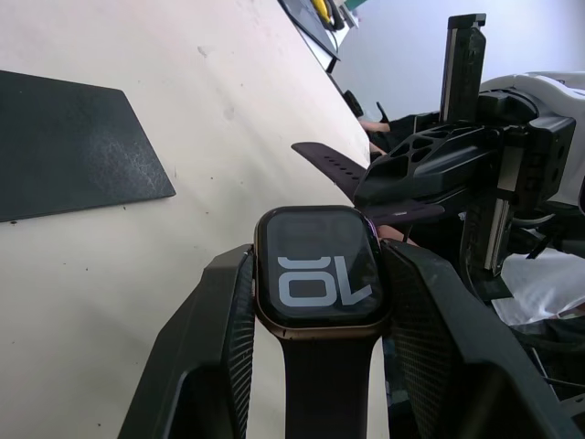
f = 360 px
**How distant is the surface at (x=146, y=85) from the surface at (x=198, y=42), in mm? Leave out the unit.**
102

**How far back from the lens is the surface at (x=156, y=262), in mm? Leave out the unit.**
165

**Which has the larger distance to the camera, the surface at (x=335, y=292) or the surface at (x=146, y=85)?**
surface at (x=146, y=85)

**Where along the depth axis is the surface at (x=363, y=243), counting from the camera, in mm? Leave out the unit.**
97

